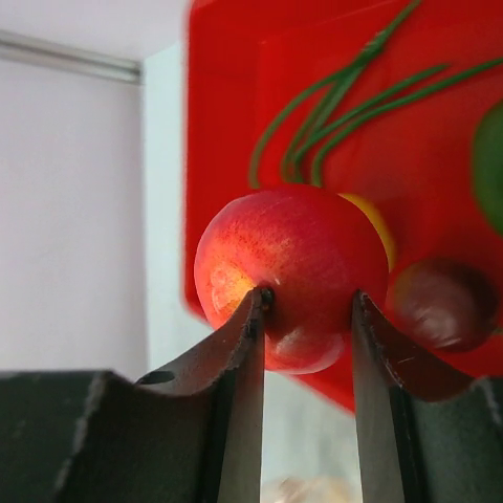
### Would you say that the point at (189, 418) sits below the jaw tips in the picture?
yes

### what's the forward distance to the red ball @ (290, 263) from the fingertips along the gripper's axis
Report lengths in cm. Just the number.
0.6

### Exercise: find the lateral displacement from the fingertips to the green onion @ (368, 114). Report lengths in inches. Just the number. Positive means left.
-1.7

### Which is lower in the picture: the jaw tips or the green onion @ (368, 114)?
the jaw tips

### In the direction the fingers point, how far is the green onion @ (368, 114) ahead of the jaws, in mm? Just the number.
205

